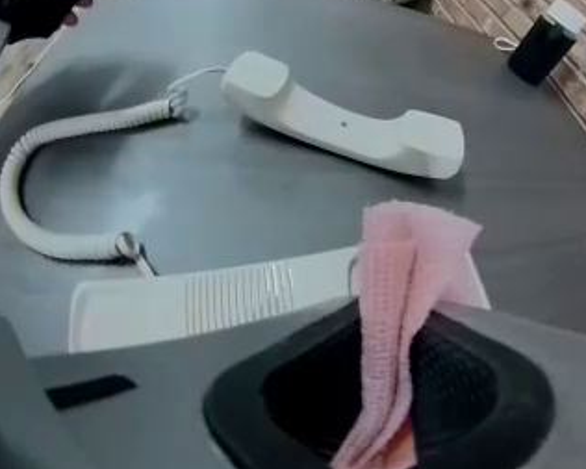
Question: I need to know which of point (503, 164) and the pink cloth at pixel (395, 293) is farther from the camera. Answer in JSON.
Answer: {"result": "point (503, 164)"}

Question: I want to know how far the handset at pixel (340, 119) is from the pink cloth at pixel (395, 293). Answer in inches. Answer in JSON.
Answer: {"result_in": 6.8}

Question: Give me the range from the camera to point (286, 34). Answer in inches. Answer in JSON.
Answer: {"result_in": 11.3}

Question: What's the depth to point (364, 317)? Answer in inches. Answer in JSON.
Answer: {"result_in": 3.7}

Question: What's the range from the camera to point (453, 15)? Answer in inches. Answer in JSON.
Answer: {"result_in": 24.3}

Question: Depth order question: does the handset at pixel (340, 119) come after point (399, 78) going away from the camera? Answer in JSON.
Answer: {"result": false}

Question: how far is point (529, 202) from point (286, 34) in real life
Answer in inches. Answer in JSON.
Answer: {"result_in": 13.7}

